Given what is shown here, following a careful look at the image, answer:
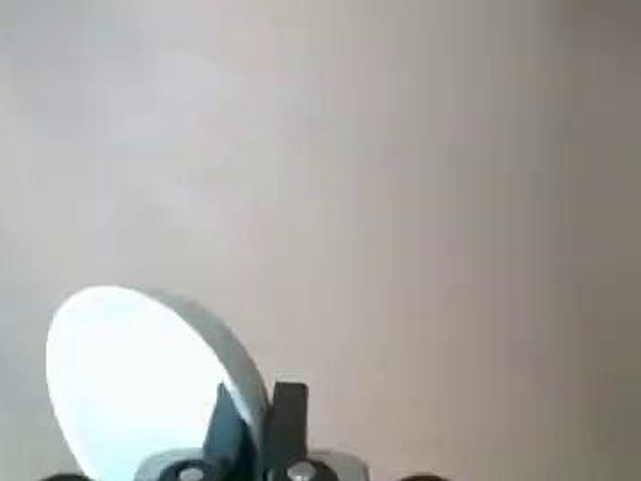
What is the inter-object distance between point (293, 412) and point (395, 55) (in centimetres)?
18.9

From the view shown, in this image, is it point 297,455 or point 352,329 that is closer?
point 297,455

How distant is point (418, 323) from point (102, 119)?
0.632 ft

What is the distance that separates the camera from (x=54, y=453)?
52.1 cm

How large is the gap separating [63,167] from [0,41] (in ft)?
0.237

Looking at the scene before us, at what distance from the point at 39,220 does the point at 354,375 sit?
0.200 metres

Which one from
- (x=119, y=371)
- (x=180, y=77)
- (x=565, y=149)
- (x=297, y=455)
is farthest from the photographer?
(x=180, y=77)

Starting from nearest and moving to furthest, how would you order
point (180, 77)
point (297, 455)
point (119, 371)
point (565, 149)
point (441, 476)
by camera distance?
point (297, 455) < point (119, 371) < point (565, 149) < point (180, 77) < point (441, 476)

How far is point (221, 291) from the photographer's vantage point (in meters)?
0.386

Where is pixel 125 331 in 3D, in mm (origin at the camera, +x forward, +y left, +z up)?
(163, 46, -21)

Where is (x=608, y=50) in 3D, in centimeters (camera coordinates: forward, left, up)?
(26.3, -11.2, 7.4)

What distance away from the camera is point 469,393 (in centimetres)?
38.1

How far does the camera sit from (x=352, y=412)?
1.352 ft

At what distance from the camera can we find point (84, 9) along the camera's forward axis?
309 millimetres

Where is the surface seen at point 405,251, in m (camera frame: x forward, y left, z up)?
(0.339, -0.041, -0.005)

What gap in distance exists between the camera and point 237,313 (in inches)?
15.44

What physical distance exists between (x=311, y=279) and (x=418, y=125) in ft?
0.350

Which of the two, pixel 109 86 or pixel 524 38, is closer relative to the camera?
pixel 524 38

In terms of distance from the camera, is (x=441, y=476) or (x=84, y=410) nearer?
(x=84, y=410)

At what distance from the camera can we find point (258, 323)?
392 millimetres

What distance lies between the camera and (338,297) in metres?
0.367

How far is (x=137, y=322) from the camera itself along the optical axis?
0.527 ft

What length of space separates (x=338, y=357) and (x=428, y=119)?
154mm
